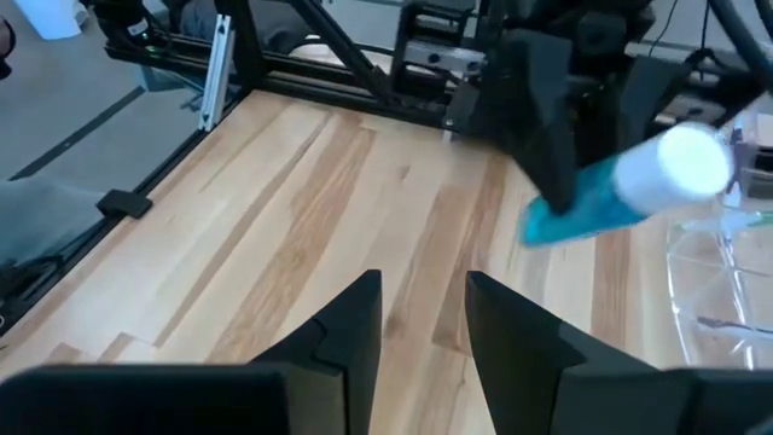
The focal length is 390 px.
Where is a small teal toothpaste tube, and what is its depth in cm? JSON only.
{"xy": [669, 174], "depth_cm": 10.9}
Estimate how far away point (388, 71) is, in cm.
60.9
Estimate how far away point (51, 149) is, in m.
1.713
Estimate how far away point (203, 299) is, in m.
0.373
